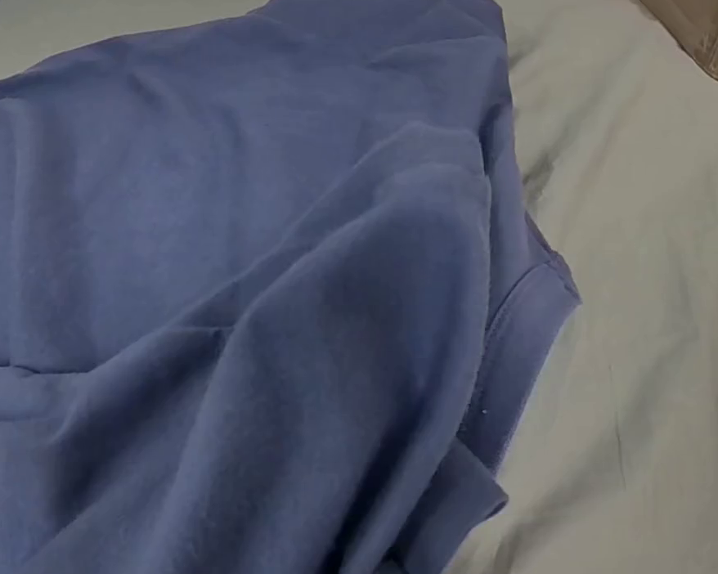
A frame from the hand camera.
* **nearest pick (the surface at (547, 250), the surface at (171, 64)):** The surface at (547, 250)
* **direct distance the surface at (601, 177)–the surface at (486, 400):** 142 millimetres
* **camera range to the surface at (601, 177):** 210 millimetres
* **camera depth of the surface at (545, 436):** 136 millimetres
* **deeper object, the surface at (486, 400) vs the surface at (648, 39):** The surface at (648, 39)
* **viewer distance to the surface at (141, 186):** 205 millimetres
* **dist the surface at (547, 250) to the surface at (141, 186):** 178 millimetres
